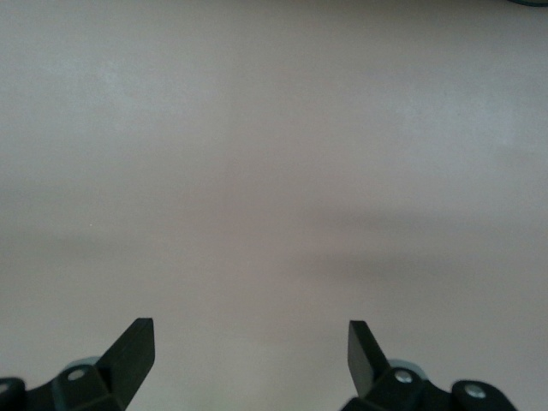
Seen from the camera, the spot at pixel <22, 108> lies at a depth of 52.7 centimeters.
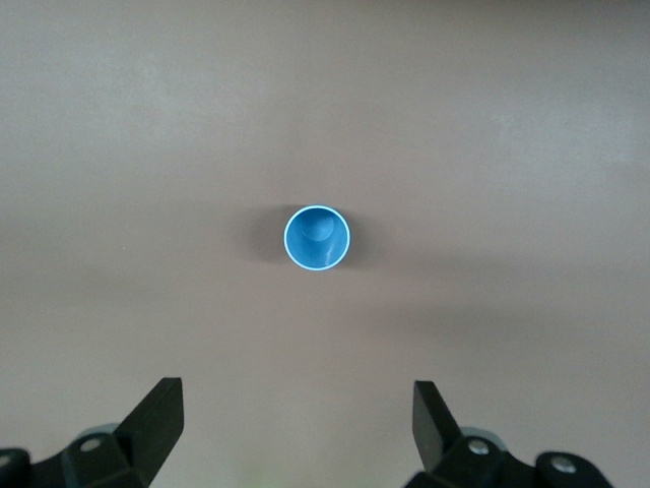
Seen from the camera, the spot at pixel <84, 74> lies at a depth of 52.1 centimeters.
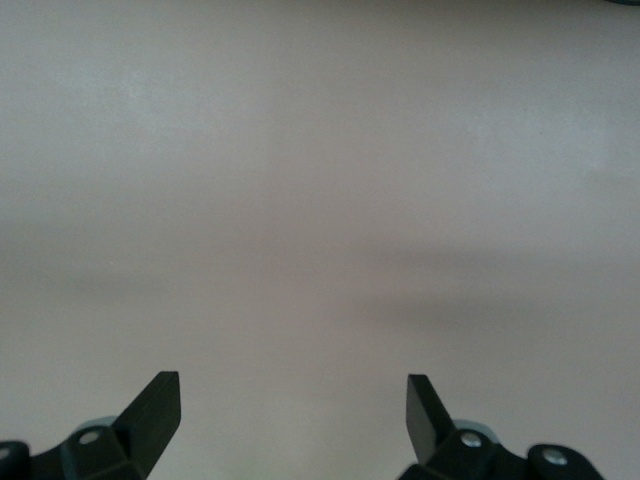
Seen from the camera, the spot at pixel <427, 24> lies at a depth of 51.9 centimeters.
